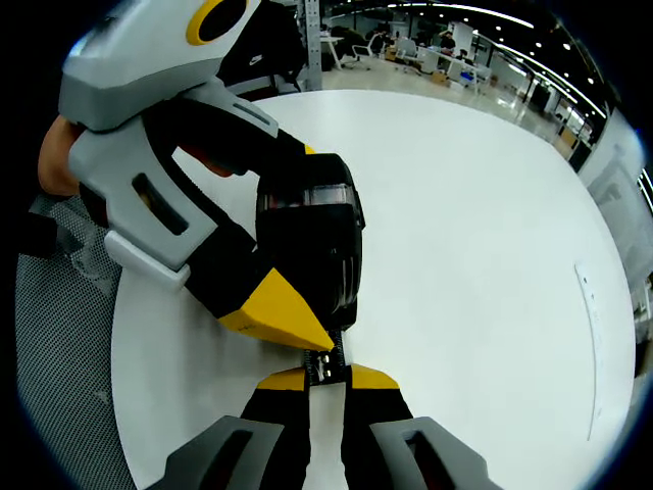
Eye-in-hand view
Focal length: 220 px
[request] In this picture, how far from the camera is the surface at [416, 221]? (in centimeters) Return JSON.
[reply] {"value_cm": 17.4}
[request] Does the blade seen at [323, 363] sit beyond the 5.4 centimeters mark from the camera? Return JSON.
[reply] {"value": true}
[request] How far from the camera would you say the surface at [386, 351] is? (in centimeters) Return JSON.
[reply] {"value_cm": 12.8}
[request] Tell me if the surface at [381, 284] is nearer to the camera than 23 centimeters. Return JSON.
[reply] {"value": true}
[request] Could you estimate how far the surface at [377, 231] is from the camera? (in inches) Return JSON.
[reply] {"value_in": 6.6}
